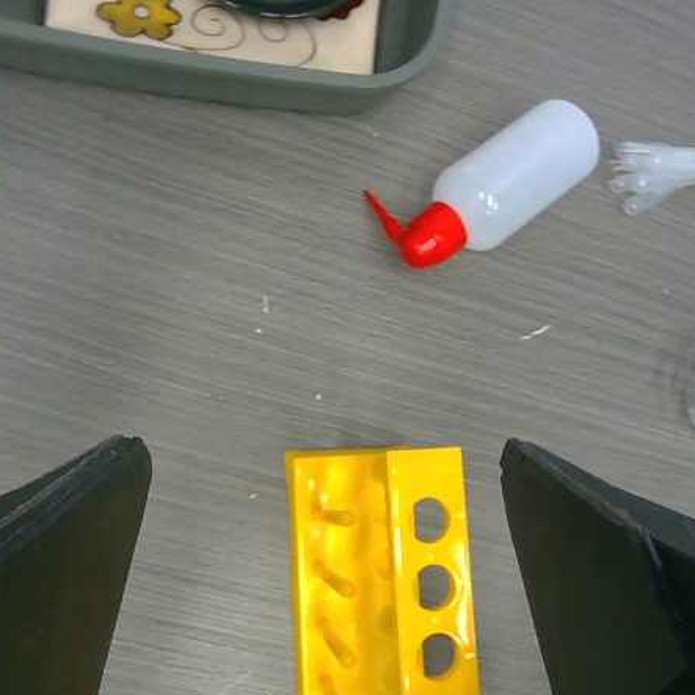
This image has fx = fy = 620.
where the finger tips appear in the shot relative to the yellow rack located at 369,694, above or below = above
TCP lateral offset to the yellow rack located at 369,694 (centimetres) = 2 to the right
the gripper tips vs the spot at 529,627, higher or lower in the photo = higher
